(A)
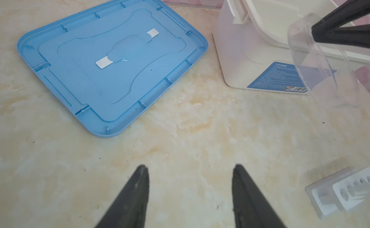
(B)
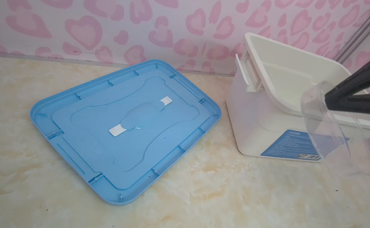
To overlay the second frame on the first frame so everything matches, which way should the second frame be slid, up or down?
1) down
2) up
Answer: 2
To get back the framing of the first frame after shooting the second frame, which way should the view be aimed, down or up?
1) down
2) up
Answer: 1
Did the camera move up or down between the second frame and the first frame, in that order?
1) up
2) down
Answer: 2
